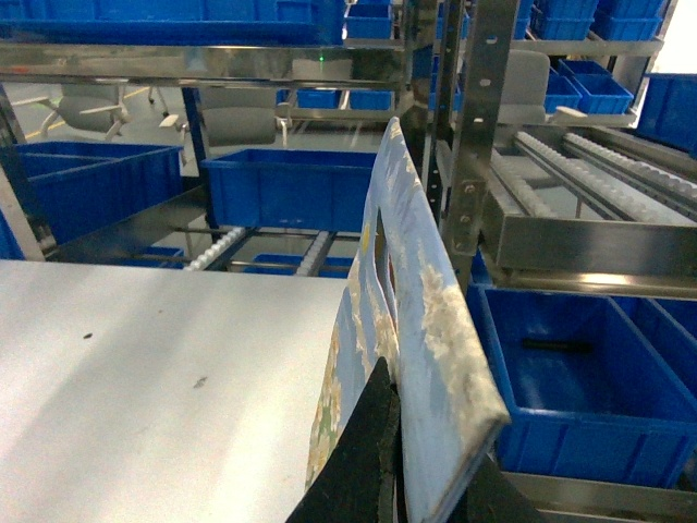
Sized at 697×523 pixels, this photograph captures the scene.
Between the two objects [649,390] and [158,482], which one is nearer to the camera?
[158,482]

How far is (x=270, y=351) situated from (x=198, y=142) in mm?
972

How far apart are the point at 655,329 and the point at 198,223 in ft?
4.43

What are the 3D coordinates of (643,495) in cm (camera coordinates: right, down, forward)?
(55.4, 43.9, 84.7)

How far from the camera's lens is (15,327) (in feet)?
2.02

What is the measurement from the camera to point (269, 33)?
0.53 meters

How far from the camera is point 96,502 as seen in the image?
15.94 inches

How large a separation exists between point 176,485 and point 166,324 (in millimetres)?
260

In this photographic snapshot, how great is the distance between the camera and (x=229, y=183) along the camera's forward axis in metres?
1.10

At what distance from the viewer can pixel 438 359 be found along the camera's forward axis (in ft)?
0.23

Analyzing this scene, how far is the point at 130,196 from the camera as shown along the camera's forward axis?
1148 mm

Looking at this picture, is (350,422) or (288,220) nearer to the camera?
(350,422)

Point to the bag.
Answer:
[418,295]

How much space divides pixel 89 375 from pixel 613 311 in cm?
110.8

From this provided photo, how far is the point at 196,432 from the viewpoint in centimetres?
46.9

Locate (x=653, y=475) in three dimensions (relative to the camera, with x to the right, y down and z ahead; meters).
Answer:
(0.570, 0.396, 0.838)

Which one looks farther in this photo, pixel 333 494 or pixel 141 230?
pixel 141 230

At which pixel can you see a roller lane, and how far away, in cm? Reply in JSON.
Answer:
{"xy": [543, 163], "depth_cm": 103.3}

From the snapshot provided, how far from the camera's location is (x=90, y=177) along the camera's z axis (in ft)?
3.27
